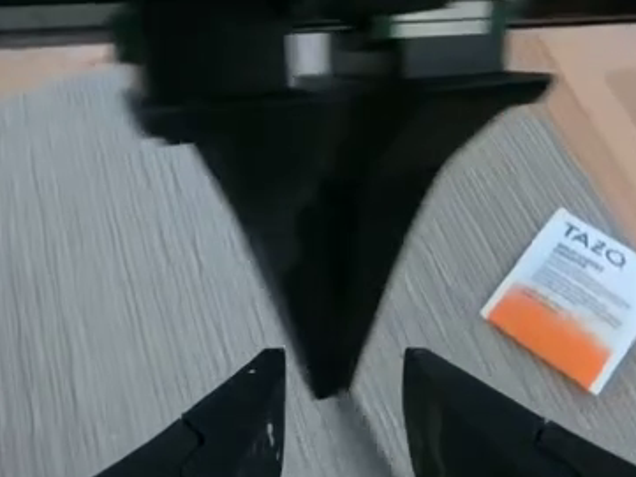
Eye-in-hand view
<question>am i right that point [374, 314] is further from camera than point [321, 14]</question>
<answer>yep</answer>
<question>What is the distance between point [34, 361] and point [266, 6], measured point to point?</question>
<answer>approximately 250mm</answer>
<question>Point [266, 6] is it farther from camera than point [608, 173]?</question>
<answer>nope</answer>
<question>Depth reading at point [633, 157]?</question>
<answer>approximately 328mm</answer>
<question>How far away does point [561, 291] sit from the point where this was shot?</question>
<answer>approximately 285mm</answer>
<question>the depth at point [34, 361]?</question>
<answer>approximately 278mm</answer>
